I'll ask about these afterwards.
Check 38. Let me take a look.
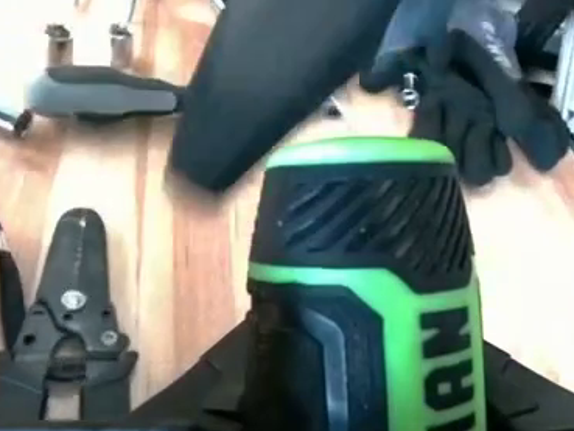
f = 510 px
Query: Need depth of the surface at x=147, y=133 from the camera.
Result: 29.2 centimetres
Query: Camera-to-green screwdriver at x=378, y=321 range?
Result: 5.1 centimetres
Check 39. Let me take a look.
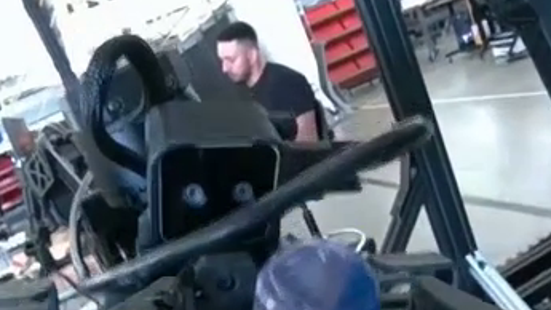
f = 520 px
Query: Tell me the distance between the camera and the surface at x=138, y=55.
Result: 22.7 centimetres
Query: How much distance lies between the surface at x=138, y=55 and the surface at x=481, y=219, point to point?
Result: 277.3 centimetres
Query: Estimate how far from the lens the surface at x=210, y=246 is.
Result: 18.4 centimetres
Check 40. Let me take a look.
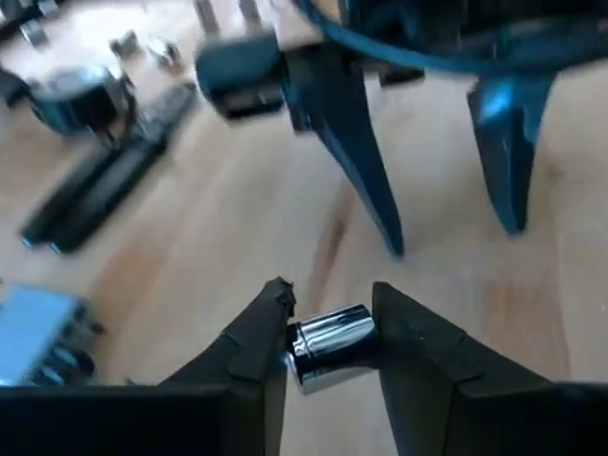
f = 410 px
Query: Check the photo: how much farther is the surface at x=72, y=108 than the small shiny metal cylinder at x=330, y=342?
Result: 19.5 centimetres
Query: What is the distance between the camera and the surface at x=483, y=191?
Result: 19.6 centimetres
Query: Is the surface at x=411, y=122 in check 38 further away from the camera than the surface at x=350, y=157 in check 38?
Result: yes
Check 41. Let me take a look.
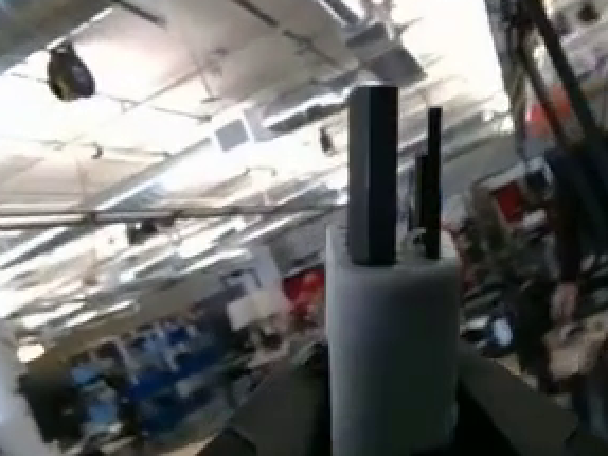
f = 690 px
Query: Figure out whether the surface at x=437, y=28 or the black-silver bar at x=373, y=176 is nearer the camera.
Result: the black-silver bar at x=373, y=176
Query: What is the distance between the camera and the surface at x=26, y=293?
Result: 531.9 centimetres
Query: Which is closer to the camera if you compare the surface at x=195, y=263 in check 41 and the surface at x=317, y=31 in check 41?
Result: the surface at x=317, y=31 in check 41
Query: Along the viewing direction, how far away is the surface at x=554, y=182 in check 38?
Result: 39.4 centimetres
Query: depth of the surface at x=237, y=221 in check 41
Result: 580.3 centimetres
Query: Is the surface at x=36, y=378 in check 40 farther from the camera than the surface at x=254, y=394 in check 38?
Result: yes
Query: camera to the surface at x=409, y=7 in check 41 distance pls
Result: 450.2 centimetres
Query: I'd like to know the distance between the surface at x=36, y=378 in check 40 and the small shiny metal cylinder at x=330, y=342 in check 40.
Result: 13.3 centimetres
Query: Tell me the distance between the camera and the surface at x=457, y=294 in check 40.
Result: 16.3 centimetres
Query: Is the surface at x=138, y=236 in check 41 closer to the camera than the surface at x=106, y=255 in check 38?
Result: no
